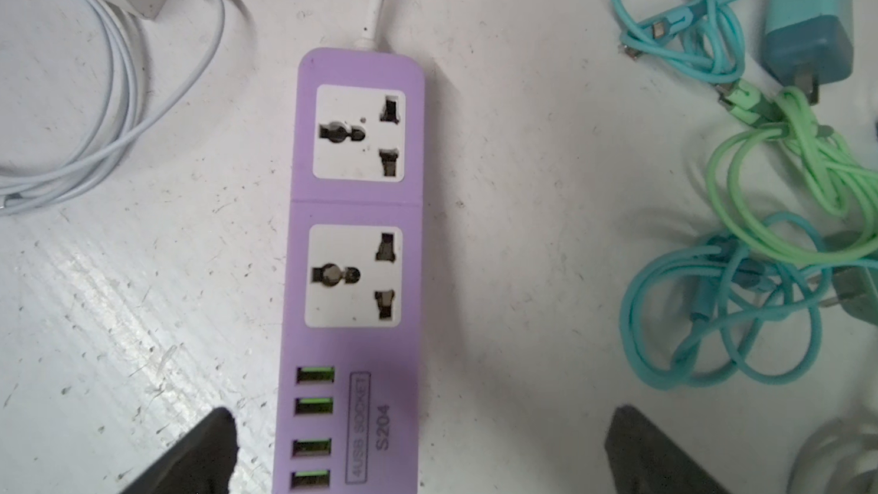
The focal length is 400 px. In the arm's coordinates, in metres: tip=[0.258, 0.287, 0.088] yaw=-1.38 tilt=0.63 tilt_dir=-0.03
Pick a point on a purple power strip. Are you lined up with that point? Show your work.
Purple power strip: pixel (357, 281)
Where the gripper would land if lowered vertically: (399, 371)
Error right in the picture ≈ -0.015 m
Error up in the picture ≈ 0.029 m
Picture right, in the arm's axes = (cos(yaw), sin(yaw)) = (cos(-1.38), sin(-1.38)) = (0.190, -0.982)
Picture up, in the arm's axes = (-sin(yaw), cos(yaw)) = (0.982, 0.190)
Move = error right × picture right + error up × picture up = -0.015 × (0.190, -0.982) + 0.029 × (0.982, 0.190) = (0.026, 0.020) m
New position = tip + move = (0.258, 0.287) + (0.026, 0.020) = (0.284, 0.307) m
Length of the move = √(0.026² + 0.020²) = 0.033 m
Lined up (within 0.02 m)? 0.033 ≥ 0.02, so no
